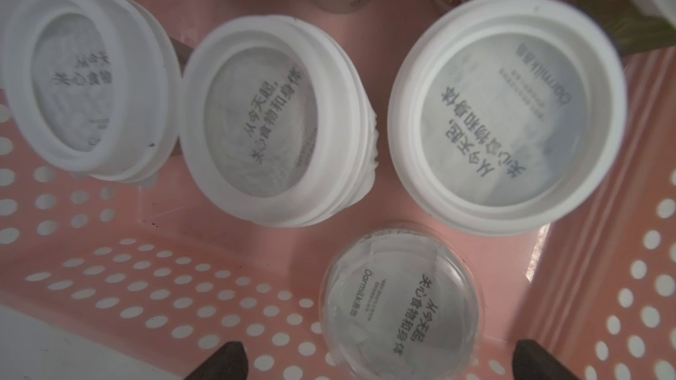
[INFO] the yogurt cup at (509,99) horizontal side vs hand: right
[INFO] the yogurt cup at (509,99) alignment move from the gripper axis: right: 5 cm and up: 7 cm
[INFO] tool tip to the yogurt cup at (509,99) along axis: 3 cm
